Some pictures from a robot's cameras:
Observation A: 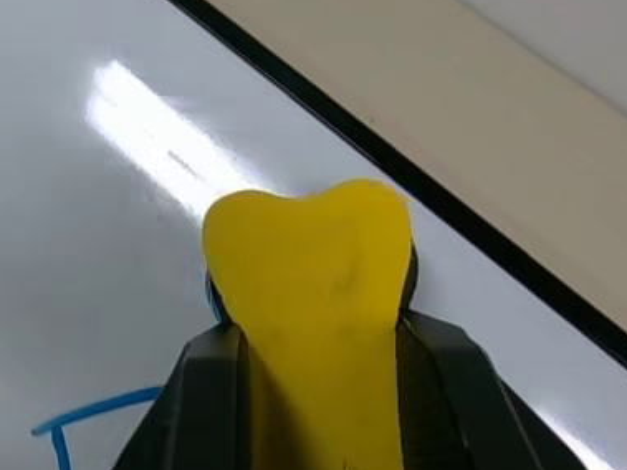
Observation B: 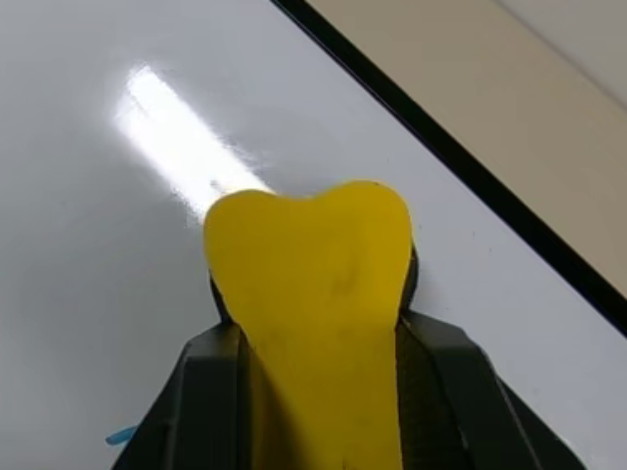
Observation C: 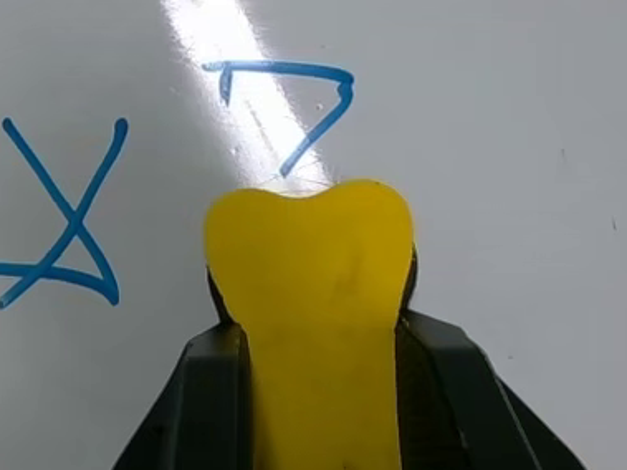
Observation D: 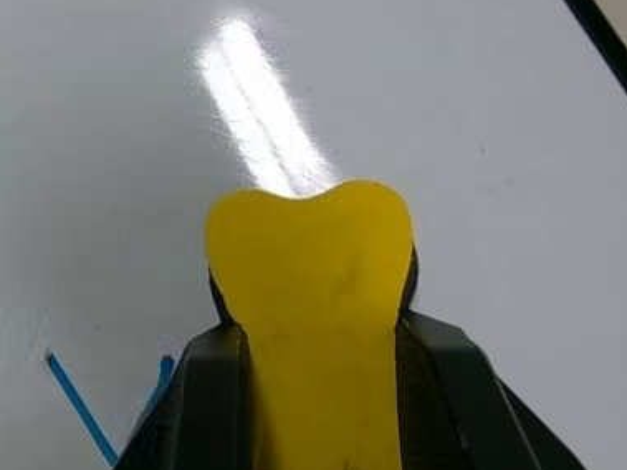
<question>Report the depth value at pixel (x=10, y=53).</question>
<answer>13.5 cm.</answer>
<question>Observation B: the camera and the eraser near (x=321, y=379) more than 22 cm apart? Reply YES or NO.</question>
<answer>NO</answer>
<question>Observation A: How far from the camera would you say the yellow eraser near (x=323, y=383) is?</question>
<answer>Depth: 9.2 cm.</answer>
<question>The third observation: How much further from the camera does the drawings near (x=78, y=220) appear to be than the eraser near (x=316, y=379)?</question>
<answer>The drawings near (x=78, y=220) is 3.3 cm farther back.</answer>
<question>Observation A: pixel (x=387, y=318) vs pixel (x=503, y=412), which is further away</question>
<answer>Pixel (x=387, y=318) is the more distant one.</answer>
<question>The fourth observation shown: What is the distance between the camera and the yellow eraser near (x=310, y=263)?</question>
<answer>Somewhere near 9.5 cm.</answer>
